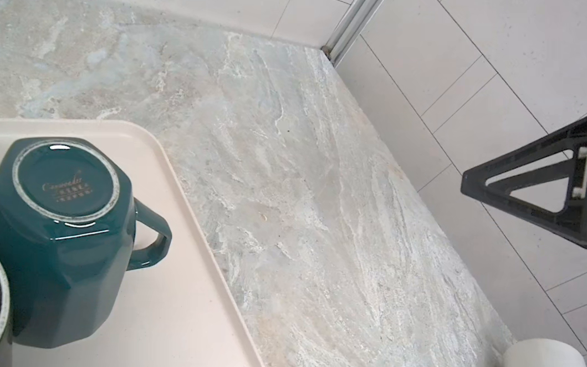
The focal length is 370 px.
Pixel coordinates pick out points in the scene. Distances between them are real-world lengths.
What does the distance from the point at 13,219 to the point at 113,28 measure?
351mm

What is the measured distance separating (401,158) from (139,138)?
1.661 ft

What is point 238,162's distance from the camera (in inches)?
16.78

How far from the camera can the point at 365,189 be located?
1.776 ft

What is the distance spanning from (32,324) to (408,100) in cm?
66.6

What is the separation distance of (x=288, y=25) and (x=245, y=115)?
10.62 inches

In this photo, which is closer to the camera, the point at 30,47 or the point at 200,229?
the point at 200,229

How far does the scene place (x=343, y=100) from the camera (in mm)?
668

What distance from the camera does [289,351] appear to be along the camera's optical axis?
31.3 centimetres

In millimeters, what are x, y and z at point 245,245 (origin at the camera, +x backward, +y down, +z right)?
(-359, 59, -48)

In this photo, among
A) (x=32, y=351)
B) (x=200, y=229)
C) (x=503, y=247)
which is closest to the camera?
(x=32, y=351)

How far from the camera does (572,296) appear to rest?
0.557 meters

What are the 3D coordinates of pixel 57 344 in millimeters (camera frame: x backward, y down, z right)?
(-212, 95, -150)

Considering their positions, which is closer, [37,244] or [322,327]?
[37,244]

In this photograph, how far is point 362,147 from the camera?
609 mm

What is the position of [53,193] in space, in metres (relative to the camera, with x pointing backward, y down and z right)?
(-0.164, 0.005, -0.111)

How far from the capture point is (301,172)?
1.579 ft

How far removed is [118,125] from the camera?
34.6 cm

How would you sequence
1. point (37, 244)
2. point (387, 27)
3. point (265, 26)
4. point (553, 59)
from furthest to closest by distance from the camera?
point (387, 27)
point (265, 26)
point (553, 59)
point (37, 244)

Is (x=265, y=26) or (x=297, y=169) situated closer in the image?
(x=297, y=169)

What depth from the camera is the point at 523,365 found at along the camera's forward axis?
44.6 cm

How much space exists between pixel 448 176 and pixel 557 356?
310 mm

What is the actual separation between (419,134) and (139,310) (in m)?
0.582
